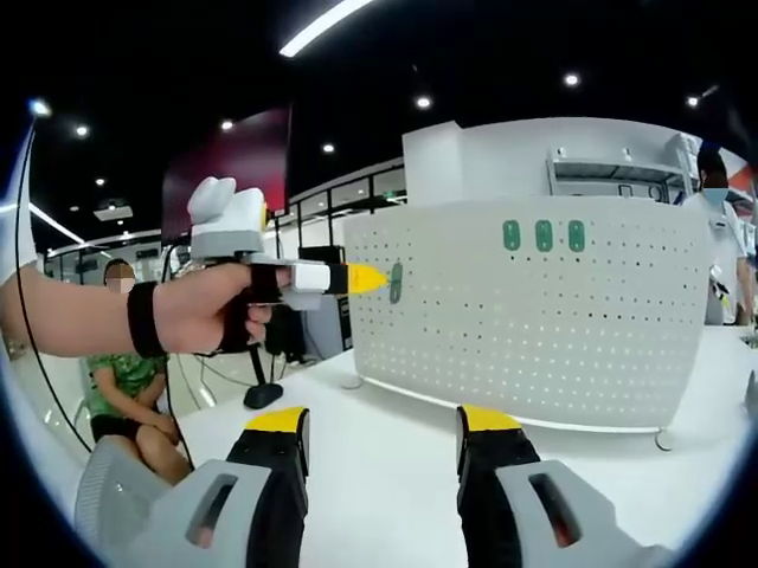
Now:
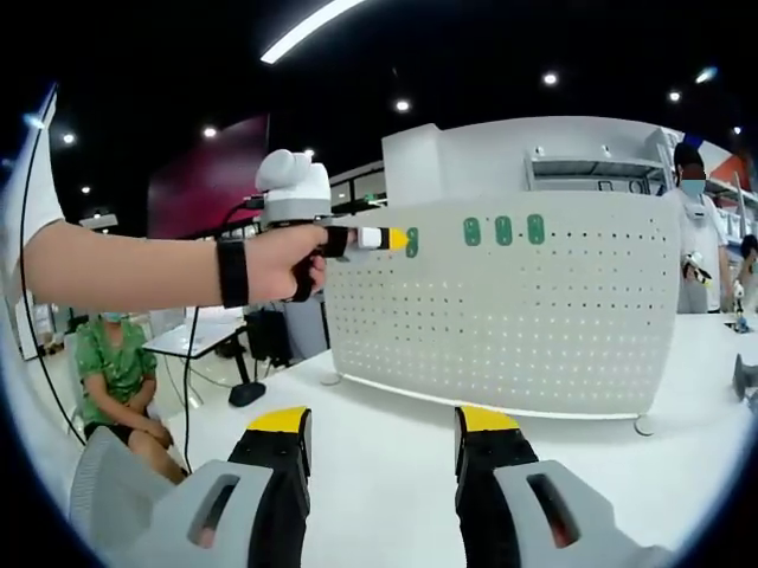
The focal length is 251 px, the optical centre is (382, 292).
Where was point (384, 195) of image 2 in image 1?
[404, 193]
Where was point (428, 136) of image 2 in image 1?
[449, 134]
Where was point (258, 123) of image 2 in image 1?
[278, 115]
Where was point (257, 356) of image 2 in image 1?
[272, 351]
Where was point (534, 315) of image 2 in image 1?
[555, 324]
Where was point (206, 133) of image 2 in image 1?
[222, 125]
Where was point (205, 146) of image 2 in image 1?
[222, 137]
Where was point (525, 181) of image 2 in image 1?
[546, 182]
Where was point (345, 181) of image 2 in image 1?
[364, 177]
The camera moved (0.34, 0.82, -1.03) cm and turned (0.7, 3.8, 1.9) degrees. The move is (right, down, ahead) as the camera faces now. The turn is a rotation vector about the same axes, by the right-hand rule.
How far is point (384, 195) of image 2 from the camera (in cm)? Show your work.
In image 1: (404, 193)
Lens distortion: small
Corrected for the turn = (404, 193) rotated by (-0.7, -3.8, -1.9) degrees = (384, 196)
Shift in y = 196 - 195 = 1 px, too small to triangulate
Estimated depth: about 371.7 cm
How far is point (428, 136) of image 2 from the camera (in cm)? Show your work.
In image 1: (449, 134)
Lens distortion: too large to triangulate
Estimated depth: about 244.3 cm
